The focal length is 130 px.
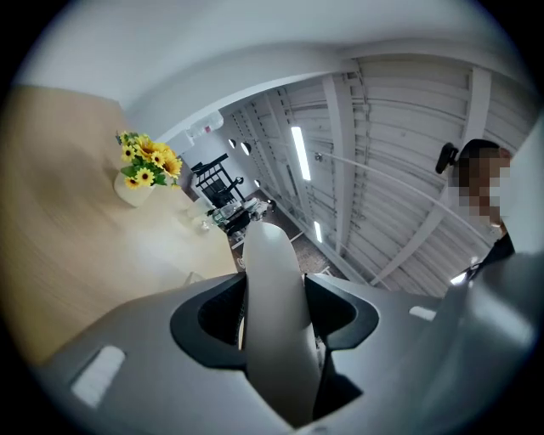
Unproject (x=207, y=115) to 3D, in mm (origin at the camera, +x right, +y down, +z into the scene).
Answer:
(-777, -1170, 1210)

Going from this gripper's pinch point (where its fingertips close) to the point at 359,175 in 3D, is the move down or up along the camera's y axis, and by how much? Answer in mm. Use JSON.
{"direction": "up", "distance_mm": 793}

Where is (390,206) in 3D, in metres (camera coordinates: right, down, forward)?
(2.090, -0.141, 1.813)

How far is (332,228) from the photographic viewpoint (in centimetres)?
430.8

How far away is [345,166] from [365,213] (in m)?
1.26

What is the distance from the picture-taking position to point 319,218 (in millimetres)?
4801

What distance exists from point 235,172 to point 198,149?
1831mm

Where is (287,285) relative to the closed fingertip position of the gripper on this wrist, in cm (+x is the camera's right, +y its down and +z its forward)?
(0.2, -0.2, -2.5)

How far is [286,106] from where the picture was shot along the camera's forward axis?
2.56 metres

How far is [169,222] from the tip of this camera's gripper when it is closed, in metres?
0.46

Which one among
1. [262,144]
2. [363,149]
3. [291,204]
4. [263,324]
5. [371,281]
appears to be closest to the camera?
[263,324]

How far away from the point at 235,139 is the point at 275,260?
5.98m

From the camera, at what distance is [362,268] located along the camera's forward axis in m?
3.74

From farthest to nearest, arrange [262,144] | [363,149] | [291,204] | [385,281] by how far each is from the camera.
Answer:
[291,204] > [262,144] > [385,281] > [363,149]

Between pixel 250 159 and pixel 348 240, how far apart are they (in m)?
5.00

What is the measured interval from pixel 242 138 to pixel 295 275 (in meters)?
6.06

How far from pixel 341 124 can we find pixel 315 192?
258.1cm

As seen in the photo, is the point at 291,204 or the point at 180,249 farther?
the point at 291,204

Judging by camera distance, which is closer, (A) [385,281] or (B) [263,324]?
(B) [263,324]

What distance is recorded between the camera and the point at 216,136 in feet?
14.77

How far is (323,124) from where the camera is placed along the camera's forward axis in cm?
209.7

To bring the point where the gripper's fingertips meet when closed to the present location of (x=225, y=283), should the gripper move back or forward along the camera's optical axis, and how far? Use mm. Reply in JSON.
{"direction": "back", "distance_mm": 40}

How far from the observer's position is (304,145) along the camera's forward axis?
2190mm

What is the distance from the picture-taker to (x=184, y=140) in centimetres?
120.0

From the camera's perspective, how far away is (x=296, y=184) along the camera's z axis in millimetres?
4234

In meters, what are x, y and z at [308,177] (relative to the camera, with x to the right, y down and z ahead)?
(0.793, -0.818, 2.726)

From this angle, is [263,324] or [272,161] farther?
[272,161]
